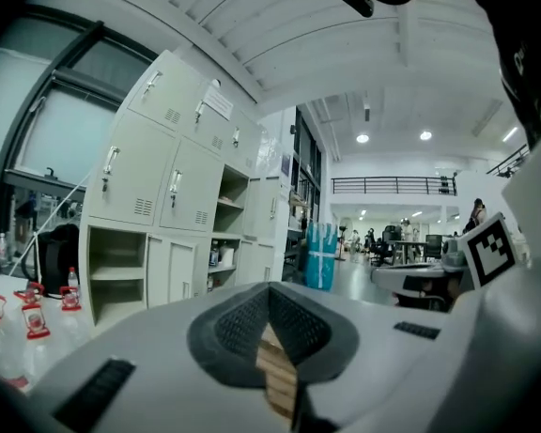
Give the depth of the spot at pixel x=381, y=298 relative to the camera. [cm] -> 130.3 cm.
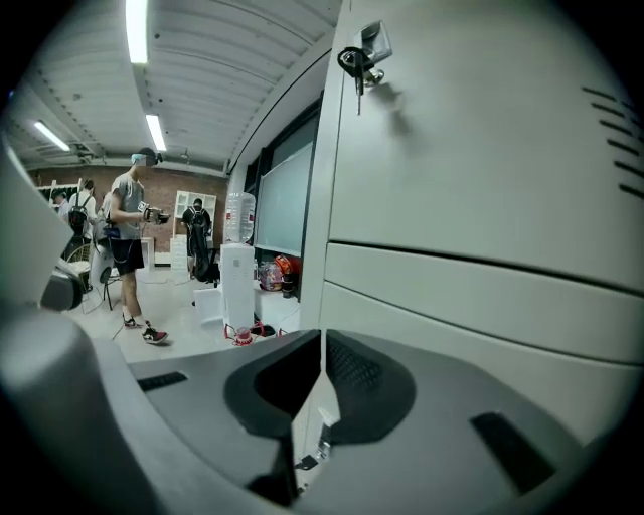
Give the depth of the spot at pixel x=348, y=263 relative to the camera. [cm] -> 9.7 cm.
